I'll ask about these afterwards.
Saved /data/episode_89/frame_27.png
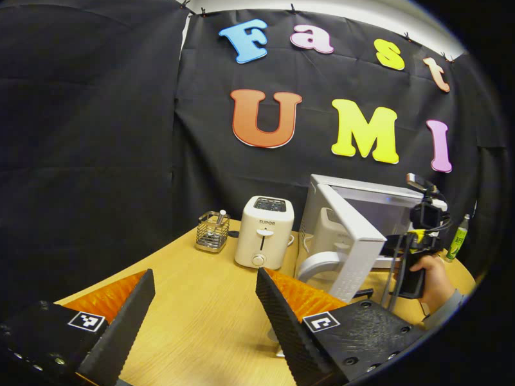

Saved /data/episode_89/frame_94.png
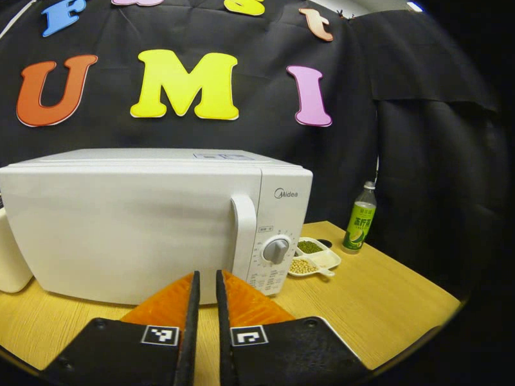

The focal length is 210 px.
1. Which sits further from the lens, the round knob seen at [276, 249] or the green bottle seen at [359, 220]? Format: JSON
{"answer": "green bottle"}
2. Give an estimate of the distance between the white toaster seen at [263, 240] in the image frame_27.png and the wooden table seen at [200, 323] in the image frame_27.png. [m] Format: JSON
{"answer_m": 0.239}
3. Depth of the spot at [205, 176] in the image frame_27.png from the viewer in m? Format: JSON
{"answer_m": 0.878}
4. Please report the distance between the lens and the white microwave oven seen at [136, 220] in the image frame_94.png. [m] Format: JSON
{"answer_m": 0.174}
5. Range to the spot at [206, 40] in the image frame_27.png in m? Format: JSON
{"answer_m": 0.755}
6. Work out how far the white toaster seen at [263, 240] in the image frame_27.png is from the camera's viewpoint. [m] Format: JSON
{"answer_m": 0.445}
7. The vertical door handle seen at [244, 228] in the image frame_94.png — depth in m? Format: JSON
{"answer_m": 0.193}
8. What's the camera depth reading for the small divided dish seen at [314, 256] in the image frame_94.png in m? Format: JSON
{"answer_m": 0.447}
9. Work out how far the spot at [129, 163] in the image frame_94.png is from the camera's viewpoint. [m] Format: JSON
{"answer_m": 0.170}
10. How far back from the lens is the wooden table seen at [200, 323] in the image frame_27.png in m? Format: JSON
{"answer_m": 0.268}
